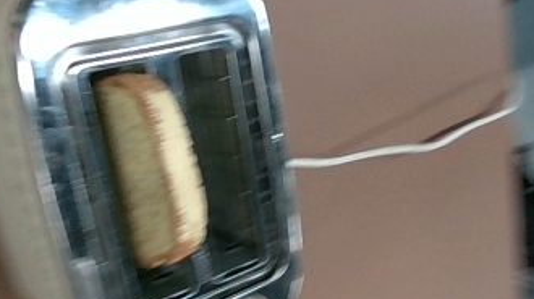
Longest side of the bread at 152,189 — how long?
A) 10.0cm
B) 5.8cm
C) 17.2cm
A
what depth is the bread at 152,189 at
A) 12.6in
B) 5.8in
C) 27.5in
A
